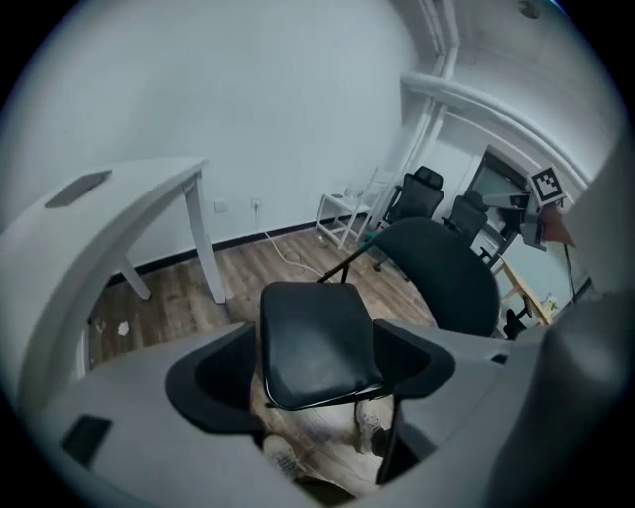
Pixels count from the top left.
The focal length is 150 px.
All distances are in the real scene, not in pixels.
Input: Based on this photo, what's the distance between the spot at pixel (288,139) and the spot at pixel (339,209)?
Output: Approx. 1.116 m
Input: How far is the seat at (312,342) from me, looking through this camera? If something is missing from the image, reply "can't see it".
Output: Approx. 0.380 m
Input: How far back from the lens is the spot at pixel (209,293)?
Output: Approx. 0.782 m
